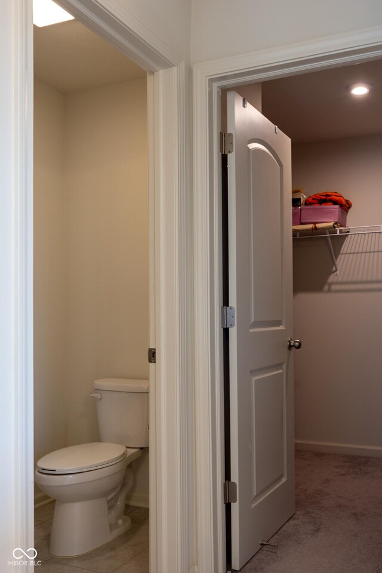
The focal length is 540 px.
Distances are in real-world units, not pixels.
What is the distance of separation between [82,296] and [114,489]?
1158 millimetres

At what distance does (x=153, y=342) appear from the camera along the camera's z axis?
7.03 feet

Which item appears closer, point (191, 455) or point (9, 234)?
point (9, 234)

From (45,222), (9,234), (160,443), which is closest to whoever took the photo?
(9,234)

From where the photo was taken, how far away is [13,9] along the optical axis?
1.27m

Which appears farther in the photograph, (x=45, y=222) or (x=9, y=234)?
(x=45, y=222)

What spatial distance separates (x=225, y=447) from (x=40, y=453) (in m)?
1.38

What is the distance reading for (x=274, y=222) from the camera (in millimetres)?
2693

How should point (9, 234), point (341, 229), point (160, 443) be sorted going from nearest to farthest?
point (9, 234), point (160, 443), point (341, 229)

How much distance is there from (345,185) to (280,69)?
92.2 inches

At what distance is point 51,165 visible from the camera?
10.8 ft

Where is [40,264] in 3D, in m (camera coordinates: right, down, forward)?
(-0.89, -0.13, 3.22)

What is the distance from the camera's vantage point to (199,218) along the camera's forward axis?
218cm

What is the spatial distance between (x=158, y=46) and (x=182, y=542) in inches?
73.0

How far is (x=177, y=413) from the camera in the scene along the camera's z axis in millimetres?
2072

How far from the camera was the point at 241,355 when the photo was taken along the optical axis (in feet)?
7.58

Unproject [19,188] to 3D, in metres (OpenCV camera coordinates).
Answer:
(-0.40, -0.23, 1.27)

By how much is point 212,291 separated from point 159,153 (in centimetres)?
58

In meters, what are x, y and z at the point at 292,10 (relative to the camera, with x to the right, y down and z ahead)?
(0.39, -1.06, 2.07)

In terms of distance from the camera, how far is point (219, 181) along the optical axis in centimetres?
226

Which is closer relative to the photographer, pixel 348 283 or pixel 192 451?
pixel 192 451

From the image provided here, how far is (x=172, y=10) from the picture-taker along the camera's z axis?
2113mm

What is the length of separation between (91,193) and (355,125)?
6.65 feet
